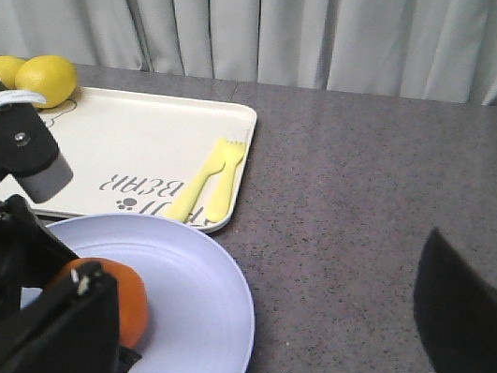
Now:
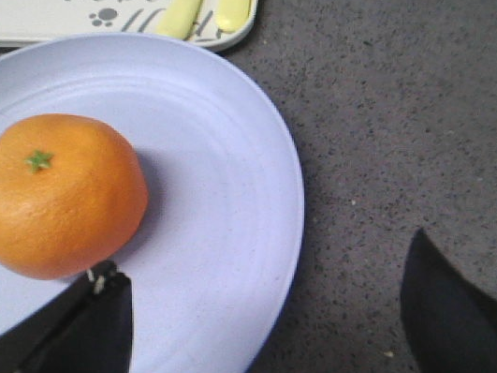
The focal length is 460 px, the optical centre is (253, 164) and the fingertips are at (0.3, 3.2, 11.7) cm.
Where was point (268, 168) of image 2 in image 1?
[232, 314]
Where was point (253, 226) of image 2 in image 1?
[217, 350]
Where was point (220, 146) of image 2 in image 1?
[200, 296]
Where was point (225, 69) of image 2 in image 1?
[210, 244]
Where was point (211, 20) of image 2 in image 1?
[202, 213]
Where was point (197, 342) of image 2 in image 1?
out of view
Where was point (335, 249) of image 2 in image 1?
out of view
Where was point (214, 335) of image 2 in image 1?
out of view
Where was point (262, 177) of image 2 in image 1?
[227, 320]
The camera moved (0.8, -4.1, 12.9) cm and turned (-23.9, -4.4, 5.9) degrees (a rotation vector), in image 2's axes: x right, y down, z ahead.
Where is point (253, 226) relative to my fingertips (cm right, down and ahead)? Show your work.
Same point in image 1: (217, 350)
Lens distortion: small
Without the rotation = (217, 350) rotated by (23.9, 4.4, -5.9) degrees = (262, 150)
Parallax in y = 150 - 226 = -76 px
Pixels from centre = 150 - 164 = -14 px
Depth = (focal length · move down - pixels from centre · move ahead) / parallax = (460 · (-4.1) - (-14) · 12.9) / (-76) = (-1886 - (-180.6)) / (-76) = -1705.4 / (-76) = 22.4 cm
Right of the camera = (x - centre x) · depth / focal length = (253 - 253) · 22.4 / 460 = 0.0 cm
Down from the camera = (y - centre y) · depth / focal length = (226 - 164) · 22.4 / 460 = 3.0 cm
Offset = (right, down, depth) - fingertips = (0.0, 3.0, 22.4) - (0.3, 3.2, 11.7) = (-0.3, -0.2, 10.7) cm
Is that point where the fingertips would close? no
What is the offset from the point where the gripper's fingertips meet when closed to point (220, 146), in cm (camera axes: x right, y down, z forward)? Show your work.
Same point in image 1: (200, 296)
Lens distortion: small
Without the rotation = (200, 296) rotated by (23.9, 4.4, -5.9) degrees = (241, 103)
Parallax in y = 103 - 146 = -43 px
Pixels from centre = 103 - 164 = -61 px
Depth = (focal length · move down - pixels from centre · move ahead) / parallax = (460 · (-4.1) - (-61) · 12.9) / (-43) = (-1886 - (-786.9)) / (-43) = -1099.1 / (-43) = 25.6 cm
Right of the camera = (x - centre x) · depth / focal length = (220 - 253) · 25.6 / 460 = -1.8 cm
Down from the camera = (y - centre y) · depth / focal length = (146 - 164) · 25.6 / 460 = -1.0 cm
Offset = (right, down, depth) - fingertips = (-1.8, -1.0, 25.6) - (0.3, 3.2, 11.7) = (-2.1, -4.2, 13.9) cm
Is that point where the fingertips would close? no
